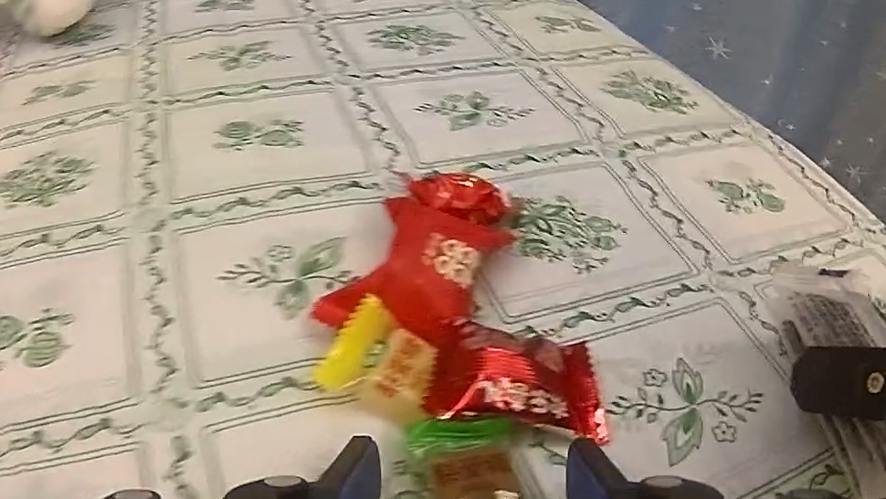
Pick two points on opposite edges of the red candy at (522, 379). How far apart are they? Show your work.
Physical size: about 4.8 cm
Opposite edges: (436, 365), (599, 392)
Size in the image = sqrt((599 - 436)^2 + (392 - 365)^2) = 165 px
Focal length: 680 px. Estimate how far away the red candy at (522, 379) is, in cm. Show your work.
Distance from the camera = focal length * physical size / size in the image = 680 * 4.8 / 165 = 19.8 cm
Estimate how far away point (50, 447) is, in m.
0.164
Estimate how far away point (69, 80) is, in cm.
30.8
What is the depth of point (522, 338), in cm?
19.5
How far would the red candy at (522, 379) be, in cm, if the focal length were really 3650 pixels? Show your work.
Distance from the camera = focal length * physical size / size in the image = 3650 * 4.8 / 165 = 106.2 cm
